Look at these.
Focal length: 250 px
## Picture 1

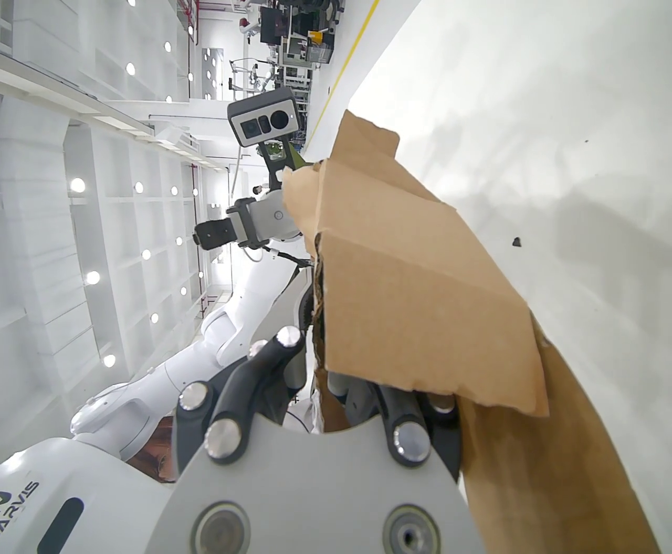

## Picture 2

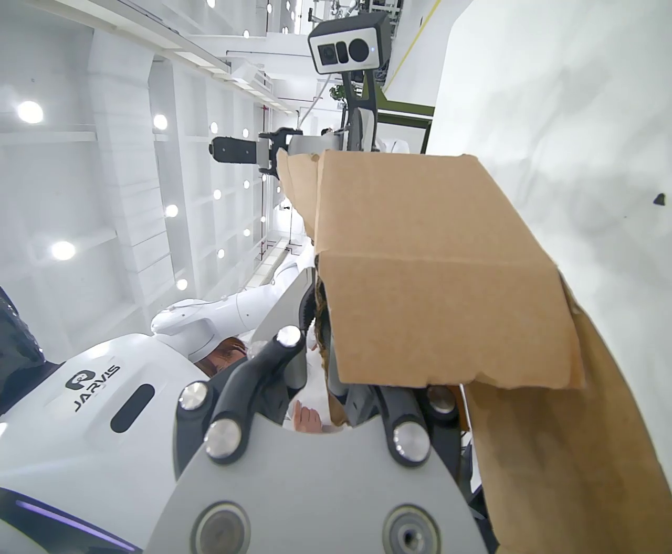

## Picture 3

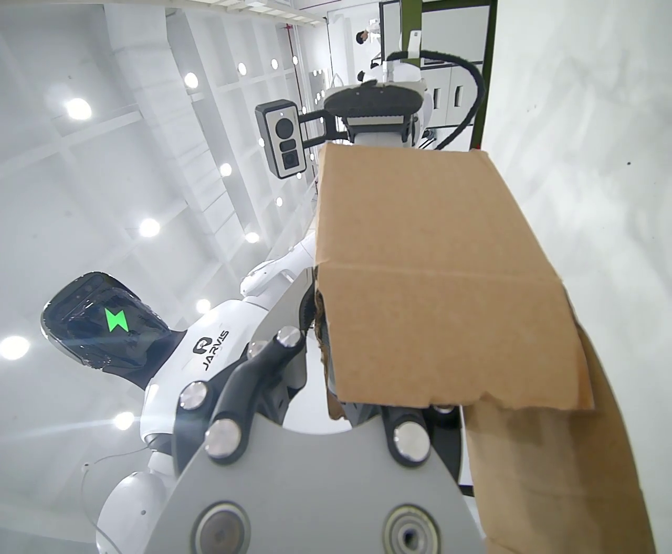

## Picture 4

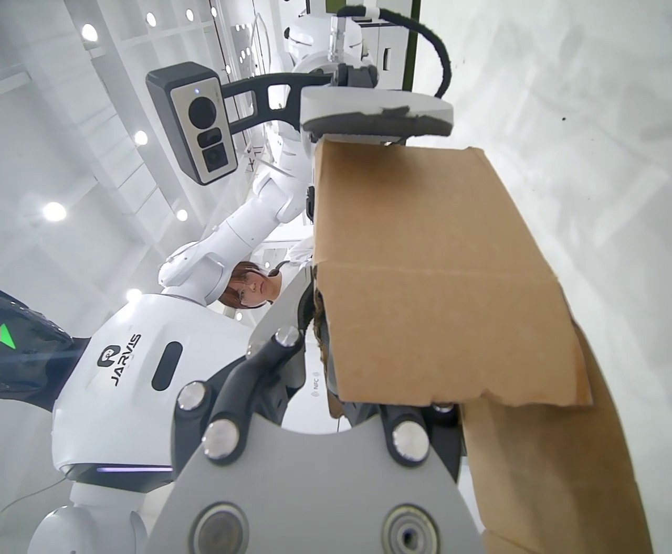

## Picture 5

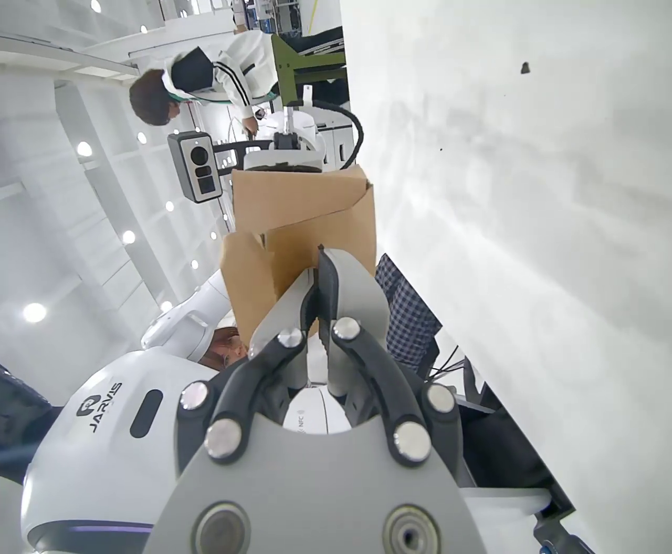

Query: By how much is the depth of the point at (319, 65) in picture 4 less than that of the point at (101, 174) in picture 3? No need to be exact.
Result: 3.0 m
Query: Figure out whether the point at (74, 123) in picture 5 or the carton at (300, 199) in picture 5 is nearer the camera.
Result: The carton at (300, 199) in picture 5
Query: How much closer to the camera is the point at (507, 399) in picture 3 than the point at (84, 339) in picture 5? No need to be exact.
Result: 3.4 m
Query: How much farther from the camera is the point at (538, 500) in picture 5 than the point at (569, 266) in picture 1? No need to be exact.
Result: 0.3 m
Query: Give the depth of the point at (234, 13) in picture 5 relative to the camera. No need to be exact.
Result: 3.6 m
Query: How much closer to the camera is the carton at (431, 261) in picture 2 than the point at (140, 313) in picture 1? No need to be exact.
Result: 4.6 m
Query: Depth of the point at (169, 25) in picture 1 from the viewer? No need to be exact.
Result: 4.7 m
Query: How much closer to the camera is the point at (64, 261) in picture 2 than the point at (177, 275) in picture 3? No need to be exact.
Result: 1.1 m
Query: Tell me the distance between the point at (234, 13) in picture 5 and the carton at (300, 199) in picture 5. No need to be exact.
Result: 5.4 m
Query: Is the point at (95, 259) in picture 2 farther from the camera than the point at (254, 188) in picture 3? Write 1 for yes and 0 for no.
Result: 0
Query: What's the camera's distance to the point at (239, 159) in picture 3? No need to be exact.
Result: 4.6 m
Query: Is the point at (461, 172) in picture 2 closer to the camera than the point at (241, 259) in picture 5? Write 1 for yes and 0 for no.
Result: 1
